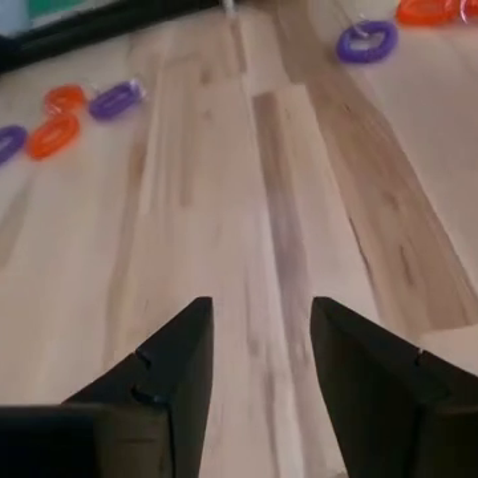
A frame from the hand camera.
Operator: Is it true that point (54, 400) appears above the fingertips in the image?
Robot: no
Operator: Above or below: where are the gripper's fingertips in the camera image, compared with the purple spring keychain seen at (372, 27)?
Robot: below
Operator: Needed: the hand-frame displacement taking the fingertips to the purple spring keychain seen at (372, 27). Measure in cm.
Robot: right by 11.0 centimetres, up by 9.6 centimetres, forward by 30.1 centimetres
